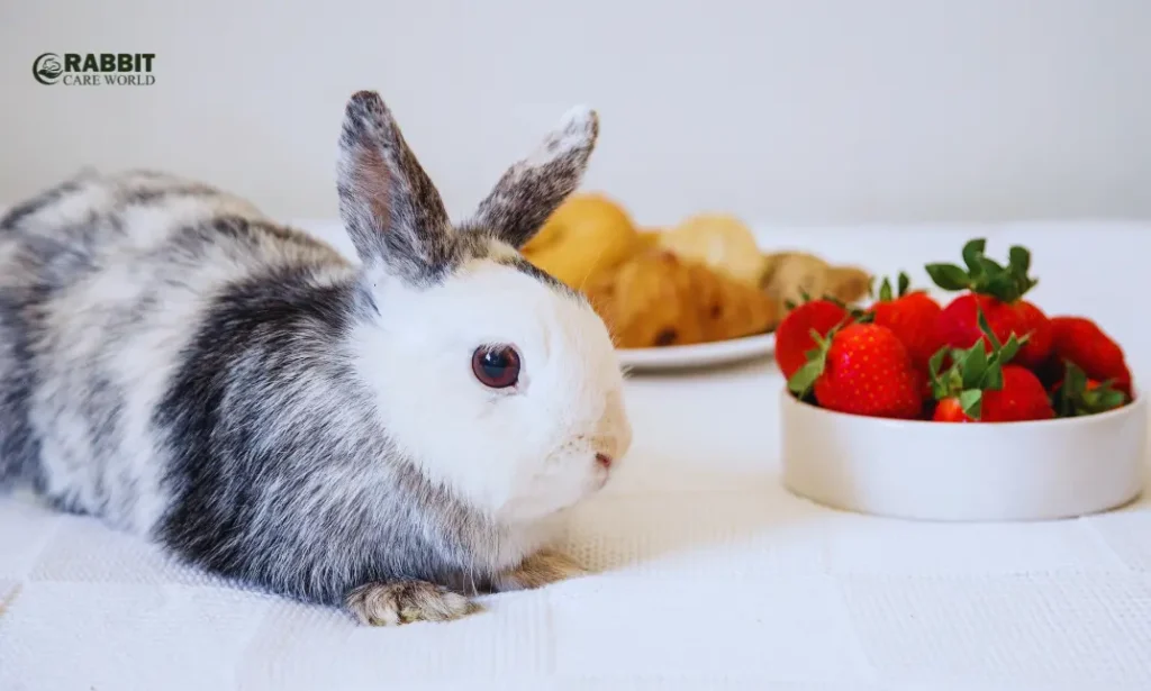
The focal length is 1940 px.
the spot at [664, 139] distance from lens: 1019 mm
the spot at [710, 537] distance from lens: 555 mm
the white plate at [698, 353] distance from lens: 774 mm
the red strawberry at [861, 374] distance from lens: 573 mm
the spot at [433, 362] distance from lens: 489 mm
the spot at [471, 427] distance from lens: 483 mm
